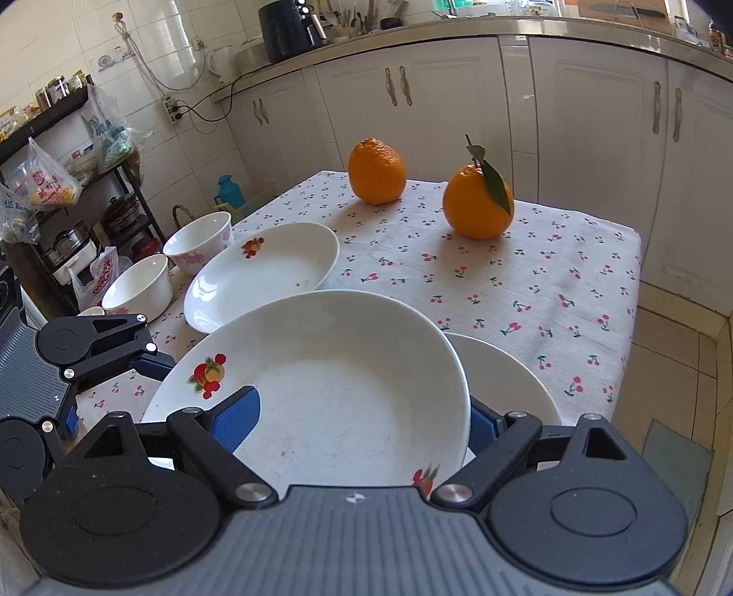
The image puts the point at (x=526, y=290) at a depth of 289 millimeters.
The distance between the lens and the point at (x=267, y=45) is 1135 millimeters.
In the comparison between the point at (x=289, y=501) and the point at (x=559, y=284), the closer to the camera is the point at (x=289, y=501).
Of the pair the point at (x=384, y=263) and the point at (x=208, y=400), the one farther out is the point at (x=384, y=263).
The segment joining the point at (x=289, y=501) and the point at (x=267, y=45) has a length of 1686 millimeters.
